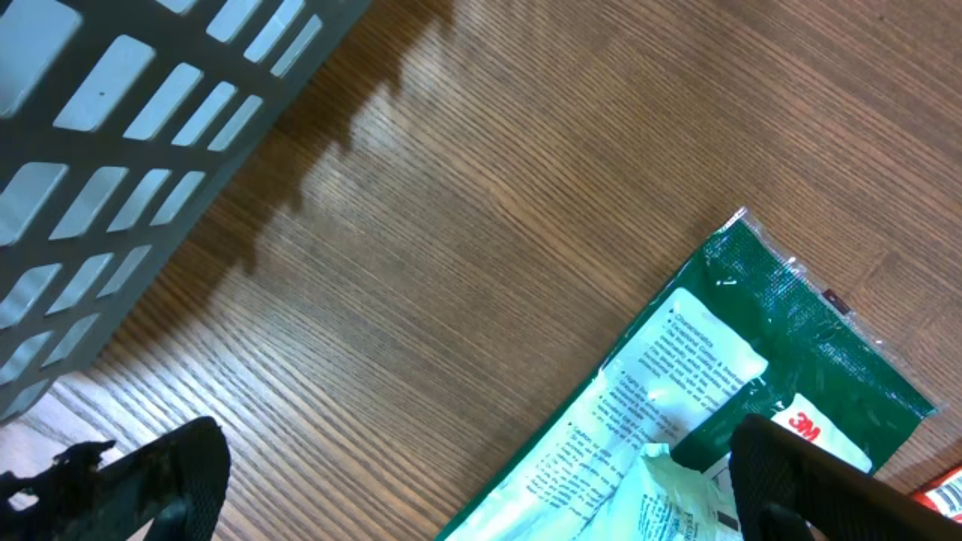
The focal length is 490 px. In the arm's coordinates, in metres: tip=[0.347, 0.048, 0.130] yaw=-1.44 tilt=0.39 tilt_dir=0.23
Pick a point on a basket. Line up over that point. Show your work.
Basket: pixel (68, 349)
Spot straight below the gripper: (493, 322)
Gap right in the picture ≈ -0.180 m
Gap up in the picture ≈ -0.008 m
Picture right, in the arm's axes = (cos(yaw), sin(yaw)) = (cos(-1.44), sin(-1.44)) = (0.130, -0.991)
Picture up, in the arm's axes = (-sin(yaw), cos(yaw)) = (0.991, 0.130)
Move = gap right * picture right + gap up * picture up = -0.180 * (0.130, -0.991) + (-0.008) * (0.991, 0.130) = (-0.031, 0.177) m
New position = tip + move = (0.347, 0.048) + (-0.031, 0.177) = (0.316, 0.225) m
Length of the move = sqrt((-0.031)^2 + 0.177^2) = 0.180 m
Lined up to begin with (within 0.02 m)? 0.180 >= 0.02, so no
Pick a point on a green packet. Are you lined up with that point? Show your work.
Green packet: pixel (797, 323)
Spot straight below the gripper: (493, 322)
Gap right in the picture ≈ 0.141 m
Gap up in the picture ≈ 0.003 m
Picture right, in the arm's axes = (cos(yaw), sin(yaw)) = (cos(-1.44), sin(-1.44)) = (0.130, -0.991)
Picture up, in the arm's axes = (-sin(yaw), cos(yaw)) = (0.991, 0.130)
Move = gap right * picture right + gap up * picture up = 0.141 * (0.130, -0.991) + 0.003 * (0.991, 0.130) = (0.021, -0.139) m
New position = tip + move = (0.347, 0.048) + (0.021, -0.139) = (0.368, -0.091) m
Length of the move = sqrt(0.021^2 + (-0.139)^2) = 0.141 m
Lined up (within 0.02 m)? 0.141 >= 0.02, so no
